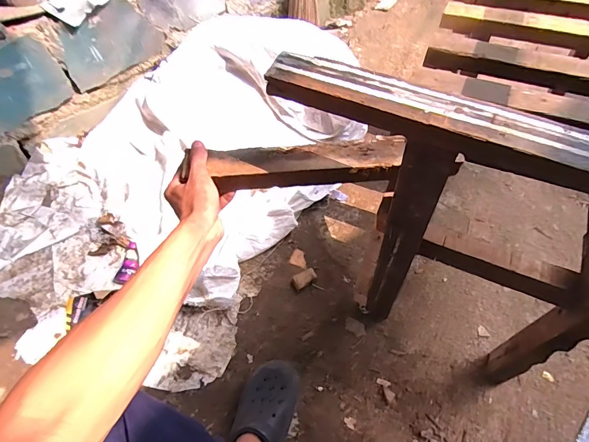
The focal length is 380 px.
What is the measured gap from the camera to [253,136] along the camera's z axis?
1.192 m

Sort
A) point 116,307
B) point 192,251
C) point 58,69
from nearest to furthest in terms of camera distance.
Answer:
point 116,307, point 192,251, point 58,69

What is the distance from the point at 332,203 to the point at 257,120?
1.223 ft

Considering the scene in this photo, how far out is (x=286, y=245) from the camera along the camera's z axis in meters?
0.997

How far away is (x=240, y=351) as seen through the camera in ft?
2.812

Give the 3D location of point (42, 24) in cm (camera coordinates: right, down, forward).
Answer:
(-65.2, -50.7, 101.6)

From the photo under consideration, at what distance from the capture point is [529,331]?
0.655 m

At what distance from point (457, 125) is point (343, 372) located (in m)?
0.620

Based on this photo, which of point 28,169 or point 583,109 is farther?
point 28,169

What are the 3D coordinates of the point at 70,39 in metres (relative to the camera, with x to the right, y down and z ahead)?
(-0.609, -0.494, 1.066)

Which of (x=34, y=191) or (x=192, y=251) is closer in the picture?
(x=192, y=251)

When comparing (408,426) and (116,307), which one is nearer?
(116,307)

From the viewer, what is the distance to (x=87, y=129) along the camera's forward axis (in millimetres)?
1202

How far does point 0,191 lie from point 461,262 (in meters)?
1.272

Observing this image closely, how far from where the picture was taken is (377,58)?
4.583 feet

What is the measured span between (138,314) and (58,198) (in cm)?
93.8

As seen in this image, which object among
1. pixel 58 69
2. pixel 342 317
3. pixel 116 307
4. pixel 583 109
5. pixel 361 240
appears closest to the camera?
pixel 116 307

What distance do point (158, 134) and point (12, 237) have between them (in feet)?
1.578

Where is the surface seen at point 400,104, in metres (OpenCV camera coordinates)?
(0.111, -0.121, 0.395)

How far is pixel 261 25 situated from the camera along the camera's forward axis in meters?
1.255

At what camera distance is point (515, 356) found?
0.687m

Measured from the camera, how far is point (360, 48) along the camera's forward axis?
56.46 inches

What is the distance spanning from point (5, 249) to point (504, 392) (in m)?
1.240
